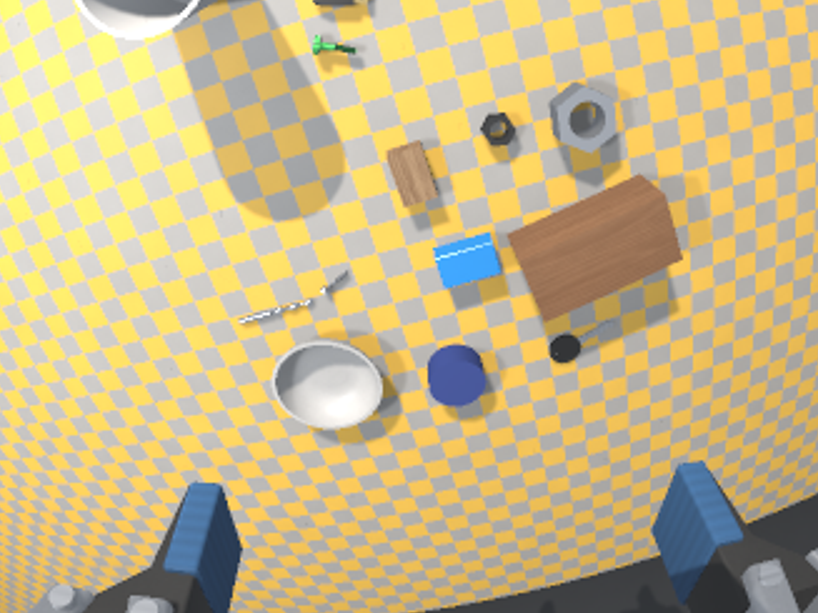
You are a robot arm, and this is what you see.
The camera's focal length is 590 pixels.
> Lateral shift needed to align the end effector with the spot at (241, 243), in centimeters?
11.8 cm left.
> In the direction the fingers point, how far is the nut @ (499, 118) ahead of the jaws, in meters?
0.289 m.
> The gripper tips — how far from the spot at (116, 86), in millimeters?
362 mm.
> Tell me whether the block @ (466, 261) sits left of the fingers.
No.
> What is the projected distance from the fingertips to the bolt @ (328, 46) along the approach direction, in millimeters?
291 mm.
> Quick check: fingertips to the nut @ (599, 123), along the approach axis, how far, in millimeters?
288 mm.
